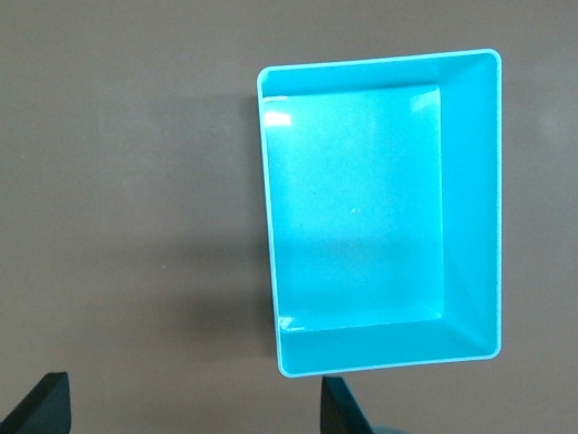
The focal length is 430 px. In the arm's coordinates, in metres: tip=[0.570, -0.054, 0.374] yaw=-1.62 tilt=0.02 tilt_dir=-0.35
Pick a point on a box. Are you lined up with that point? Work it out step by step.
Box: pixel (384, 352)
Spot straight below the gripper: (214, 248)
Gap right in the picture ~ 0.195 m
Gap up in the picture ~ -0.114 m
Picture right, in the arm's axes = (cos(yaw), sin(yaw)) = (cos(-1.62), sin(-1.62)) = (-0.049, -0.999)
Picture up, in the arm's axes = (-sin(yaw), cos(yaw)) = (0.999, -0.049)
Move = gap right * picture right + gap up * picture up = 0.195 * (-0.049, -0.999) + (-0.114) * (0.999, -0.049) = (-0.123, -0.189) m
New position = tip + move = (0.570, -0.054) + (-0.123, -0.189) = (0.447, -0.243) m
Distance to move = sqrt((-0.123)**2 + (-0.189)**2) = 0.225 m
Lined up (within 0.02 m)? 0.225 >= 0.02, so no
